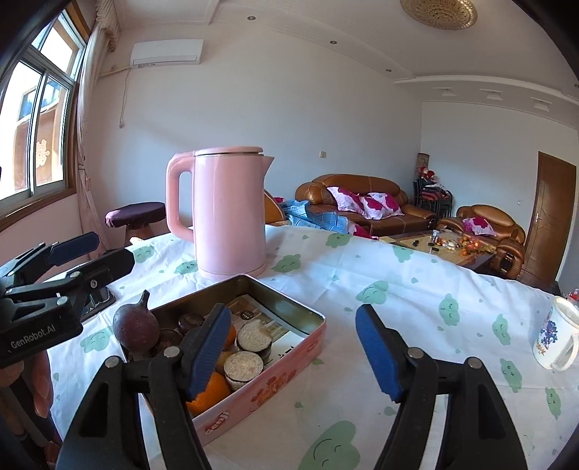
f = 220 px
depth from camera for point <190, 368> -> Roughly 0.07 metres from the viewpoint.
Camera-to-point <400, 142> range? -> About 3.44 metres.
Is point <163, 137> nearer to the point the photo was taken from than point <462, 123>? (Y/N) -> Y
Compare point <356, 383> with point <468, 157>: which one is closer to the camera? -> The nearer one is point <356, 383>.
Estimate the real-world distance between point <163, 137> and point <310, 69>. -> Looks like 2.06 metres.
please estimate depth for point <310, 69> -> It's 2.26 metres away.
